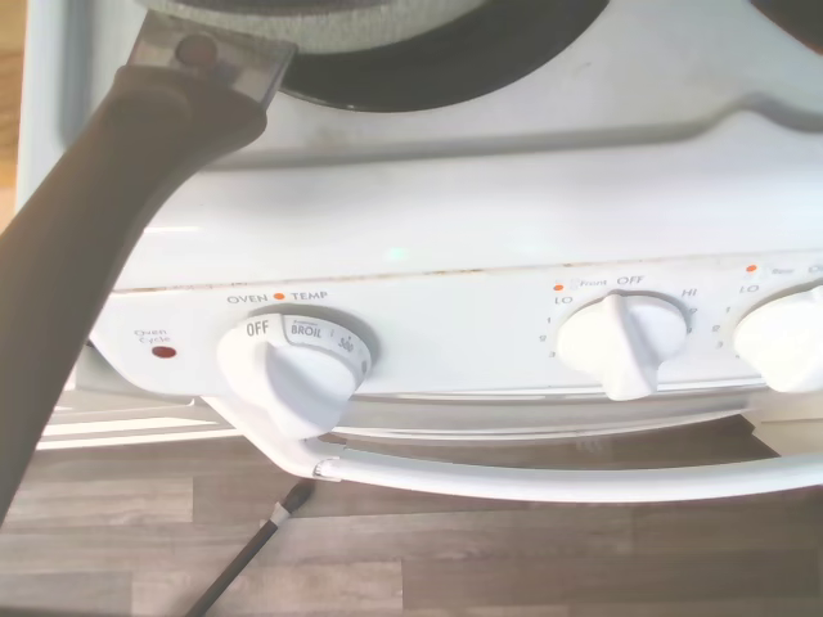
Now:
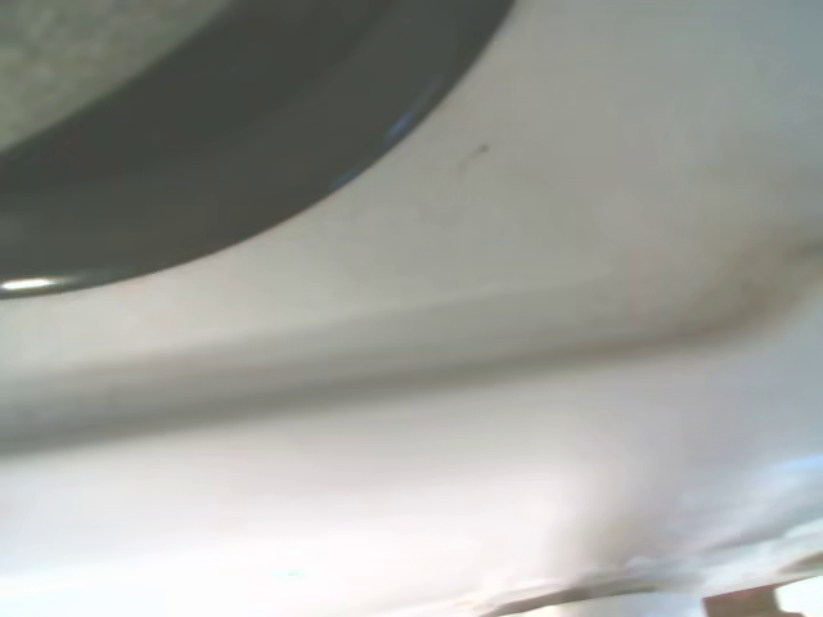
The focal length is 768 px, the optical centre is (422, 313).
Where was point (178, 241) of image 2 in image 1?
[453, 93]
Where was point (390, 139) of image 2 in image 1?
[543, 58]
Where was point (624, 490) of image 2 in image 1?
[633, 200]
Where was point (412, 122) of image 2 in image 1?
[553, 51]
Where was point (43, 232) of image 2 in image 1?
[402, 85]
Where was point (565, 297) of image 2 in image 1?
[615, 129]
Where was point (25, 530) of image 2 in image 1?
[395, 186]
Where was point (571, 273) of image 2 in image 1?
[618, 119]
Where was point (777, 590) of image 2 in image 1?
[735, 345]
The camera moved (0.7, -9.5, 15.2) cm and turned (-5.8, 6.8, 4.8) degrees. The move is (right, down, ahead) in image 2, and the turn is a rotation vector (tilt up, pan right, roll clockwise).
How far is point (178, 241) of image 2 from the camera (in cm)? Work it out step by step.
Match in image 1: (453, 93)
Lens distortion: small
With the camera's turn undone = (453, 93) rotated by (5.8, -6.8, -4.8) degrees = (339, 7)
Parallax in y = 7 - 241 = -234 px
Pixels from centre = 7 - 313 = -306 px
Depth = (focal length * move down - pixels from centre * move ahead) / parallax = (768 * (-9.5) - (-306) * 15.2) / (-234) = (-7296 - (-4651.2)) / (-234) = -2644.8 / (-234) = 11.3 cm
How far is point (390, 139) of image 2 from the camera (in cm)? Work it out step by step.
Match in image 1: (543, 58)
Lens distortion: small
With the camera's turn undone = (543, 58) rotated by (5.8, -6.8, -4.8) degrees = (428, -34)
Parallax in y = -34 - 139 = -173 px
Pixels from centre = -34 - 313 = -347 px
Depth = (focal length * move down - pixels from centre * move ahead) / parallax = (768 * (-9.5) - (-347) * 15.2) / (-173) = (-7296 - (-5274.4)) / (-173) = -2021.6 / (-173) = 11.7 cm
